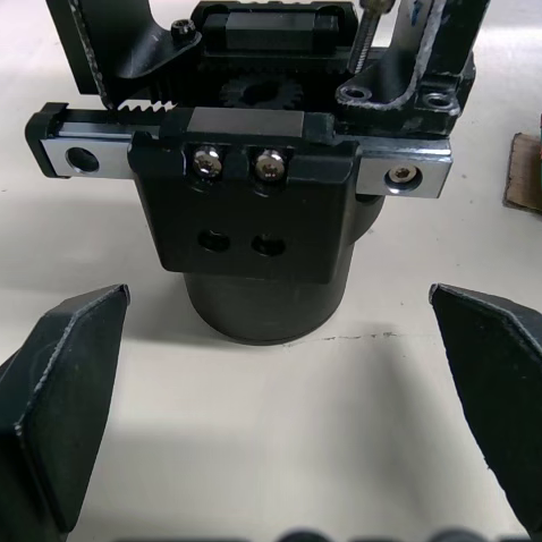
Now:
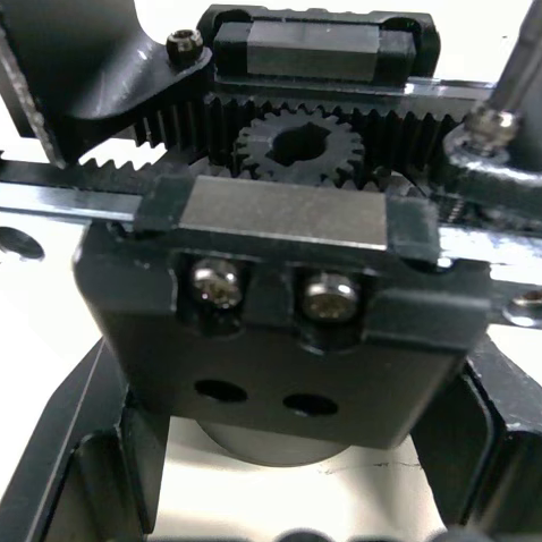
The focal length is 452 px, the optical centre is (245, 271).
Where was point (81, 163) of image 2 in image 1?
[119, 109]
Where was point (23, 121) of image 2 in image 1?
[86, 82]
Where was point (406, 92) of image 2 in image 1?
[334, 57]
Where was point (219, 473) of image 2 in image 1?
[215, 350]
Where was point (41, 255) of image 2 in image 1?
[97, 167]
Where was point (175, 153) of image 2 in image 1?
[179, 107]
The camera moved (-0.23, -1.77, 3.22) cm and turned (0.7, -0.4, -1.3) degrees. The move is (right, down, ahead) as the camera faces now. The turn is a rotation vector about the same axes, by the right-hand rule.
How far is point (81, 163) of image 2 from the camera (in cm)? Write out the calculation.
In image 1: (119, 109)
Lens distortion: small
Without the rotation = (119, 109) rotated by (-0.7, 0.4, 1.3) degrees = (127, 113)
Disparity in y = 113 - 163 = -50 px
Pixels from centre = 113 - 271 = -158 px
Depth = (focal length · move down - pixels from centre · move ahead) / disparity = (452 · (-1.77) - (-158) · 3.22) / (-50) = (-800.04 - (-508.76)) / (-50) = -291.28 / (-50) = 5.8 cm
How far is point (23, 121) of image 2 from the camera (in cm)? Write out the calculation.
In image 1: (86, 82)
Lens distortion: small
Without the rotation = (86, 82) rotated by (-0.7, 0.4, 1.3) degrees = (95, 85)
Disparity in x = 95 - 23 = 72 px
Pixels from centre = 95 - 245 = -150 px
Depth = (focal length · move right - pixels from centre · move ahead) / disparity = (452 · (-0.23) - (-150) · 3.22) / 72 = (-103.96 - (-483)) / 72 = 379.04 / 72 = 5.3 cm
